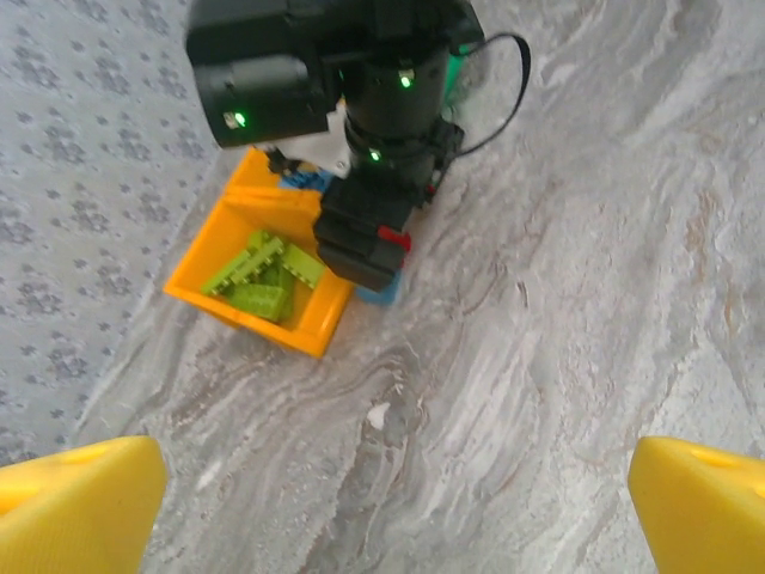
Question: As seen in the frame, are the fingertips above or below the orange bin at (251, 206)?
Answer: below

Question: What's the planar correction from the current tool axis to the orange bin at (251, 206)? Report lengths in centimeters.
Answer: 14.0 left, 5.4 down

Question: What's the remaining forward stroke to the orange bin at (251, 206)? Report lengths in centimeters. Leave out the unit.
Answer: 37.9

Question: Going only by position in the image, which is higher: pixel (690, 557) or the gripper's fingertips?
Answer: the gripper's fingertips

